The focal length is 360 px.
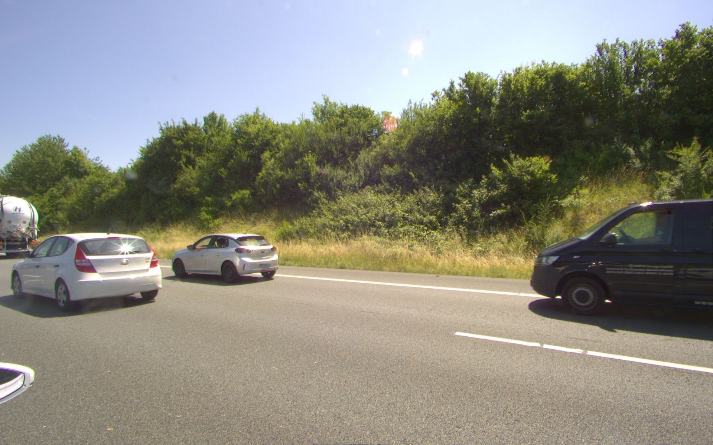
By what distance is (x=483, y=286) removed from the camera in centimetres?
985

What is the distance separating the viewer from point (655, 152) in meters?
18.9

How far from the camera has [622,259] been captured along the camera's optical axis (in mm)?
6013

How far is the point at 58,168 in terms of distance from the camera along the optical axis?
178 feet

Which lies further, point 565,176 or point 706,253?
point 565,176

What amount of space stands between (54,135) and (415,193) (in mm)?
64771

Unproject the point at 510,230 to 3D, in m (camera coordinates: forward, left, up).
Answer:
(17.24, -7.25, -0.05)

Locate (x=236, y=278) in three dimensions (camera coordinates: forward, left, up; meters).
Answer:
(10.67, 3.53, -1.39)

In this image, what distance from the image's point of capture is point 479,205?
58.4 ft

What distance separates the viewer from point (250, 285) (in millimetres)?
10223

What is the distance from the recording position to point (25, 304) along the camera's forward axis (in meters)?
7.63

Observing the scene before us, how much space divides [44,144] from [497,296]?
241ft

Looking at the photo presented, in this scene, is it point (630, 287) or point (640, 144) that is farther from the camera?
point (640, 144)

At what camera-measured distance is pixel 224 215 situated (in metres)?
30.5

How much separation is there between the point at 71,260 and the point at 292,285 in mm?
4958

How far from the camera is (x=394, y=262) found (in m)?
14.5

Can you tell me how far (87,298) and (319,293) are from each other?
463cm

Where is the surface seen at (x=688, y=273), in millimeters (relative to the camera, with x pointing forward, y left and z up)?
(5603, -5094, -659)

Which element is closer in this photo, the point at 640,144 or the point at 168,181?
the point at 640,144

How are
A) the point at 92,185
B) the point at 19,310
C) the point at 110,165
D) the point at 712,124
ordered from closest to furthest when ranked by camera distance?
1. the point at 19,310
2. the point at 712,124
3. the point at 92,185
4. the point at 110,165

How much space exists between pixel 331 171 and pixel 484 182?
11877mm

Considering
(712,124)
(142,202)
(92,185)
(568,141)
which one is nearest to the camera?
(712,124)

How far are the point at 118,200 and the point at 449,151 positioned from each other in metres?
34.4
